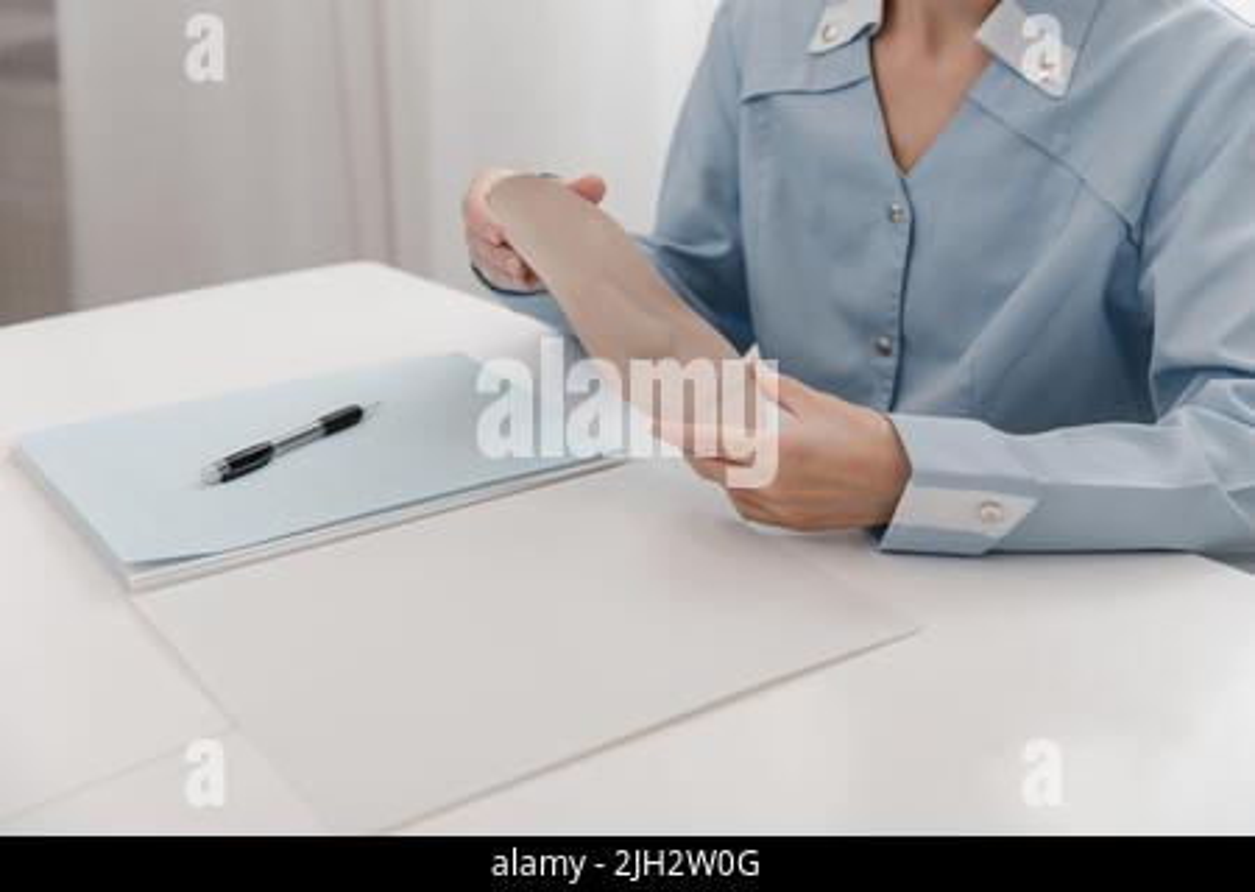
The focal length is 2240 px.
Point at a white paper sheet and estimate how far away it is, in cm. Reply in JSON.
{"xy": [503, 639], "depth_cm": 122.3}
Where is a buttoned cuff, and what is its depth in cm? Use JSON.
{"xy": [957, 489], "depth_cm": 131.3}
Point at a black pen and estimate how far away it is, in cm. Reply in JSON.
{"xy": [283, 444], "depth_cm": 143.8}
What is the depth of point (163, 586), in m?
1.288
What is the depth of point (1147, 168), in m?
1.463
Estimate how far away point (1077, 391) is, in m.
1.575
